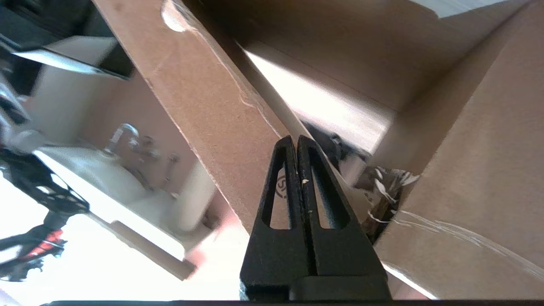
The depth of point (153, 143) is 1.61m.
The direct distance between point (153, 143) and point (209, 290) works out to 0.90m.
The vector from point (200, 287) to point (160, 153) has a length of 0.79m.
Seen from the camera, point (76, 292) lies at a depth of 1.56m.
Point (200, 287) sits 1.51m from the camera.
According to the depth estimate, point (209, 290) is 1.50m from the camera.
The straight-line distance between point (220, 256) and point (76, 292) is 0.87m.
